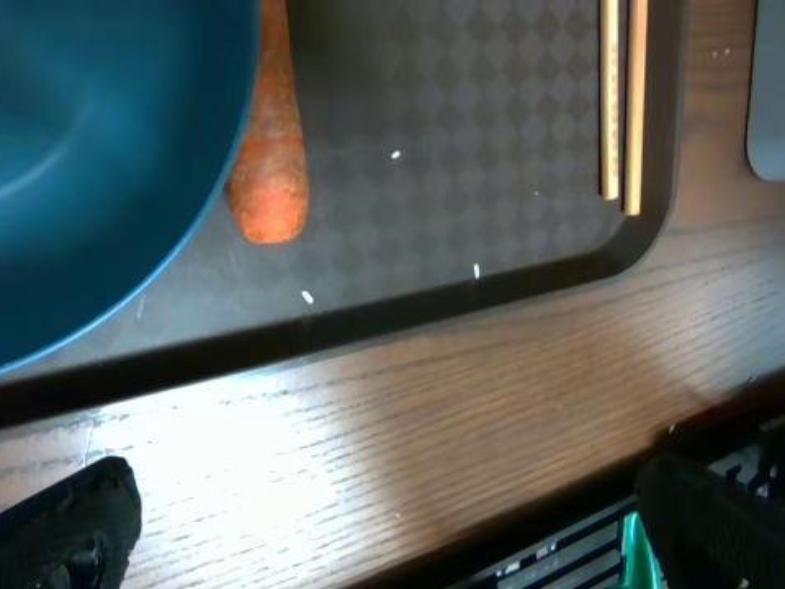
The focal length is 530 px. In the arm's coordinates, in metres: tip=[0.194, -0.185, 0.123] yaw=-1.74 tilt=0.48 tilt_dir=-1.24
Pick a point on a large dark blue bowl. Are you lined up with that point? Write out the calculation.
Large dark blue bowl: at (51, 108)
Going straight down, the gripper lands at: (245, 311)
Gap right in the image: about -0.058 m
Gap up in the image: about 0.073 m
Image right, in the arm's axes = (cos(yaw), sin(yaw)) = (cos(-1.74), sin(-1.74)) = (-0.168, -0.986)
Image up, in the arm's axes = (-sin(yaw), cos(yaw)) = (0.986, -0.168)
Move = gap right * image right + gap up * image up = -0.058 * (-0.168, -0.986) + 0.073 * (0.986, -0.168) = (0.082, 0.045) m
Goal = tip + move = (0.194, -0.185) + (0.082, 0.045) = (0.276, -0.140) m
Distance to move = sqrt(0.082^2 + 0.045^2) = 0.094 m
Lined up (within 0.02 m)? 0.094 >= 0.02, so no
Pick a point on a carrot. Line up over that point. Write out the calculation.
Carrot: at (270, 172)
Going straight down, the gripper lands at: (245, 311)
Gap right in the image: about 0.006 m
Gap up in the image: about 0.054 m
Image right, in the arm's axes = (cos(yaw), sin(yaw)) = (cos(-1.74), sin(-1.74)) = (-0.168, -0.986)
Image up, in the arm's axes = (-sin(yaw), cos(yaw)) = (0.986, -0.168)
Move = gap right * image right + gap up * image up = 0.006 * (-0.168, -0.986) + 0.054 * (0.986, -0.168) = (0.052, -0.015) m
Goal = tip + move = (0.194, -0.185) + (0.052, -0.015) = (0.246, -0.200) m
Distance to move = sqrt(0.052^2 + (-0.015)^2) = 0.054 m
Lined up before the move (within 0.02 m)? 0.054 >= 0.02, so no
